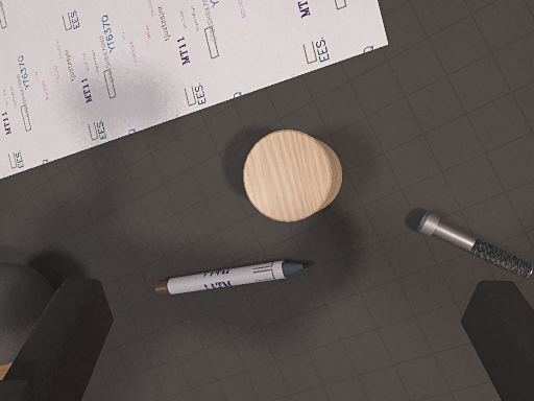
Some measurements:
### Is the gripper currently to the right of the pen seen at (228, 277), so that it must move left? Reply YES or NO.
YES.

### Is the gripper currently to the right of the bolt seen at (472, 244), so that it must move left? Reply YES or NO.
NO.

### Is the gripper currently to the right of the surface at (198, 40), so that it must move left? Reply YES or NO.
YES.

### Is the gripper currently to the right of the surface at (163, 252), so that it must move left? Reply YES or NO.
YES.

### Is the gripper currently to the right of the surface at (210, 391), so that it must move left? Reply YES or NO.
YES.

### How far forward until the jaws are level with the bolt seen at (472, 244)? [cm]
6.3 cm.

